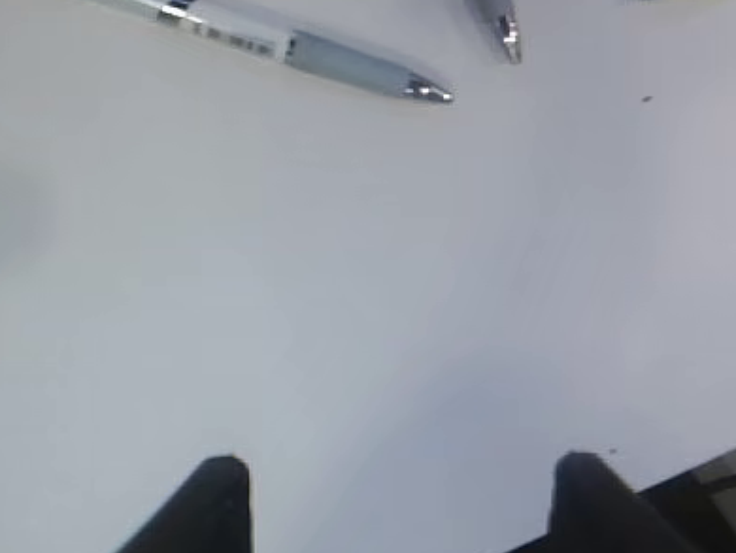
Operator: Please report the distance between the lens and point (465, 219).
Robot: It's about 316 mm away.
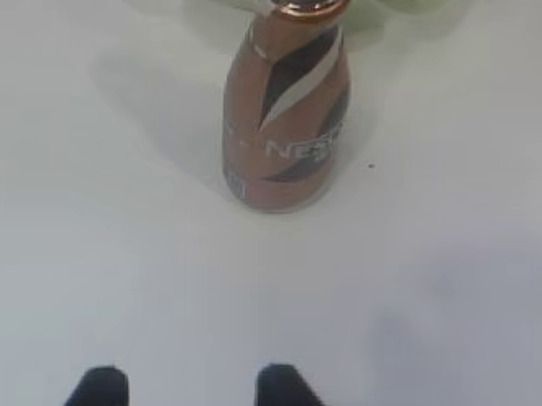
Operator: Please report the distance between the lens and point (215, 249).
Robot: It's about 415 mm away.
